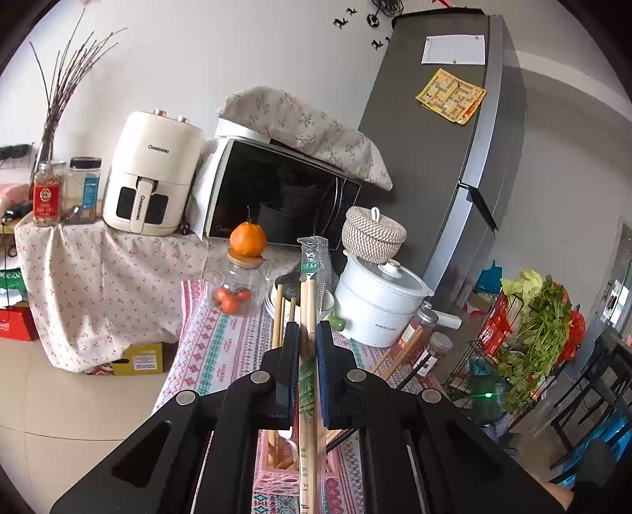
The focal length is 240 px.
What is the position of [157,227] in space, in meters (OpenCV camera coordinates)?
(-0.381, -0.100, 0.519)

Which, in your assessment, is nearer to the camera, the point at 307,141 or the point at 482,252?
the point at 307,141

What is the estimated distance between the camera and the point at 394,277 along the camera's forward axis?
59.2cm

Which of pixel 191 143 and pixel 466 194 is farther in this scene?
pixel 466 194

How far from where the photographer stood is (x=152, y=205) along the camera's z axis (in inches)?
19.01

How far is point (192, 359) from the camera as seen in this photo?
0.362 meters

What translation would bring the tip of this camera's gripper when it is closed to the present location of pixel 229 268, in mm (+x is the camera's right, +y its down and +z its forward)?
(-174, -32, 378)

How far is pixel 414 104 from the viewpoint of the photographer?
78.0 centimetres

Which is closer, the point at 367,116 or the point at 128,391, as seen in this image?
the point at 128,391

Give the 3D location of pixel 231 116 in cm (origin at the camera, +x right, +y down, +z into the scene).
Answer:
(-15.2, -29.5, 39.3)

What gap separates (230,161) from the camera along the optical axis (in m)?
0.501

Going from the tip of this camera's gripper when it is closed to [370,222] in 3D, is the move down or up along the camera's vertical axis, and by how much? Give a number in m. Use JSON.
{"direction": "up", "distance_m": 0.147}

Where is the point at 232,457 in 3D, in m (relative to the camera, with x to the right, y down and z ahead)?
(-0.018, 0.045, 0.042)

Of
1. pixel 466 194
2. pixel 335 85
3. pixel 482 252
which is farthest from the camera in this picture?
pixel 482 252

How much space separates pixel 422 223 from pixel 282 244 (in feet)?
1.648

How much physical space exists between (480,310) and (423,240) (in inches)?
92.68

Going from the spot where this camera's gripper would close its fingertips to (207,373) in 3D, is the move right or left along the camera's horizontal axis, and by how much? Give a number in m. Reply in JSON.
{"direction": "left", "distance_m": 0.168}

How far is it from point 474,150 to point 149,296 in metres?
1.121

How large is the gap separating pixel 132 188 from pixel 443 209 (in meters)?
0.927

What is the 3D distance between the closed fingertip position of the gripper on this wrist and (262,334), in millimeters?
397

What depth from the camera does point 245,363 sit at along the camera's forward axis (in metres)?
0.406

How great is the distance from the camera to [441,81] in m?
0.655

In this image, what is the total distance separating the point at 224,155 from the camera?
1.613 feet

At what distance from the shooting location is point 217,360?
387 mm

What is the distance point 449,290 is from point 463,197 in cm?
41.7

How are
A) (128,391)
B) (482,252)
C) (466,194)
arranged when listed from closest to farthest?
(128,391), (466,194), (482,252)

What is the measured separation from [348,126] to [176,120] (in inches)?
18.57
